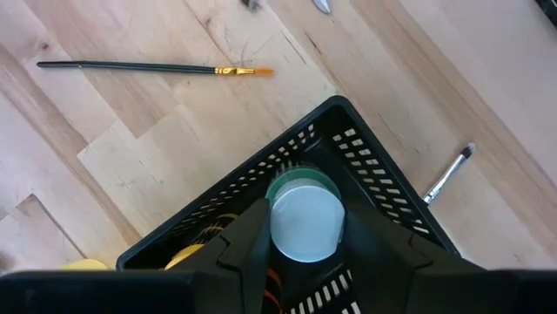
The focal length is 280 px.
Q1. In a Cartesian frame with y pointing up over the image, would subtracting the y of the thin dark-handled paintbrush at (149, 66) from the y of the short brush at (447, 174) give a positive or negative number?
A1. negative

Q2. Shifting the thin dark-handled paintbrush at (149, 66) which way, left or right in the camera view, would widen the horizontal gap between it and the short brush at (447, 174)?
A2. left

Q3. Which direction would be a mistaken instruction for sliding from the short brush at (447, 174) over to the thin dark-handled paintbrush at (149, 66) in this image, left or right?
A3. right

